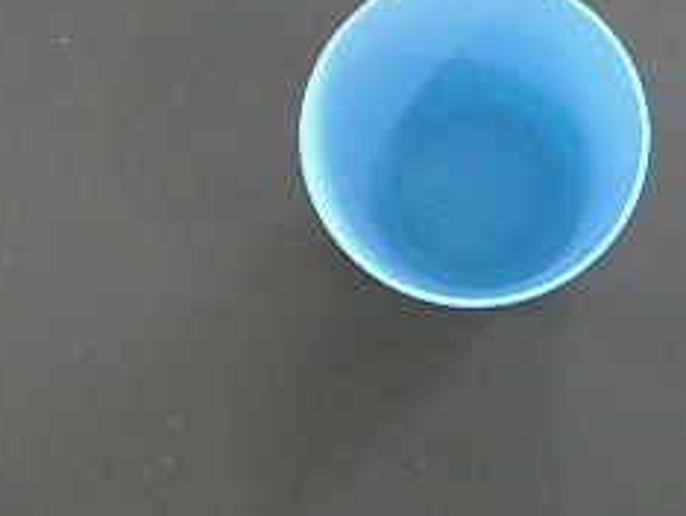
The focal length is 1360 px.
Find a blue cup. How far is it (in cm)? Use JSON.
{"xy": [470, 118], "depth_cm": 38.2}
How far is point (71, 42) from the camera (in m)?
0.39
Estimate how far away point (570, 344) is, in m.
0.37
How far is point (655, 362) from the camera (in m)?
0.37
